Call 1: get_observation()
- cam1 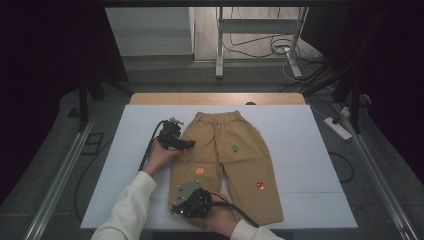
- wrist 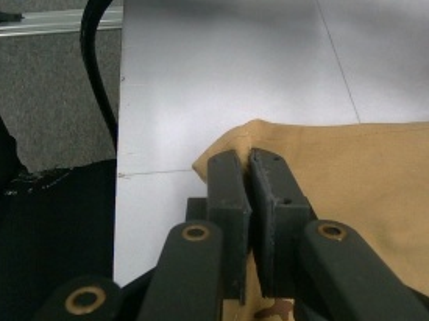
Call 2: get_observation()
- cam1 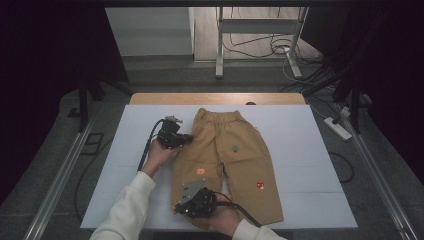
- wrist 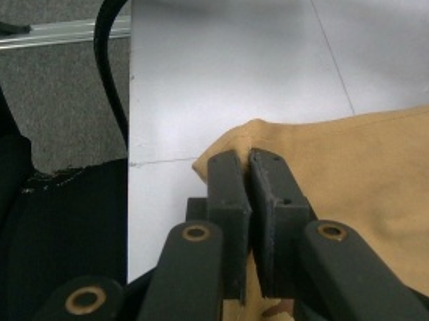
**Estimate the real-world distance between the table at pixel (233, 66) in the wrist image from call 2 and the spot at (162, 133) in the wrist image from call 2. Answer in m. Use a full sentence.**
The estimated distance from the spot at (162, 133) in the wrist image from call 2 to the table at pixel (233, 66) in the wrist image from call 2 is 0.053 m.

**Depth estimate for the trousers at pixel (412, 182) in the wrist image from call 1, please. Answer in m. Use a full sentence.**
The z-distance from the camera to the trousers at pixel (412, 182) in the wrist image from call 1 is 0.141 m.

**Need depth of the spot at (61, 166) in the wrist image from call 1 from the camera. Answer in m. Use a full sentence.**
The range from the camera to the spot at (61, 166) in the wrist image from call 1 is 0.832 m.

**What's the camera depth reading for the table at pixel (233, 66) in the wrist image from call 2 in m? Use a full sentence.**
The estimated depth of the table at pixel (233, 66) in the wrist image from call 2 from the camera is 0.177 m.

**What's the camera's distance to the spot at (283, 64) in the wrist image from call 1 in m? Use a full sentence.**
The spot at (283, 64) in the wrist image from call 1 appears at a camera distance of 0.167 m.

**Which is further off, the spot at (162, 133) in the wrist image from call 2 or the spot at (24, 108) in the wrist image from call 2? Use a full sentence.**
As for the spot at (162, 133) in the wrist image from call 2 and the spot at (24, 108) in the wrist image from call 2, the farther away is the spot at (24, 108) in the wrist image from call 2.

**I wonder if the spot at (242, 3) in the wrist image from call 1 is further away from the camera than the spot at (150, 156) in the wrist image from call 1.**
yep

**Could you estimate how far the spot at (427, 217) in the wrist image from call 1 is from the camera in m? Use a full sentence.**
The spot at (427, 217) in the wrist image from call 1 sits 0.134 m from the camera.

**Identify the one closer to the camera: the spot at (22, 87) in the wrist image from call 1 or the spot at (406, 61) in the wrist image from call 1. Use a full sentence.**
Between the spot at (22, 87) in the wrist image from call 1 and the spot at (406, 61) in the wrist image from call 1, the one closer to the camera is the spot at (406, 61) in the wrist image from call 1.

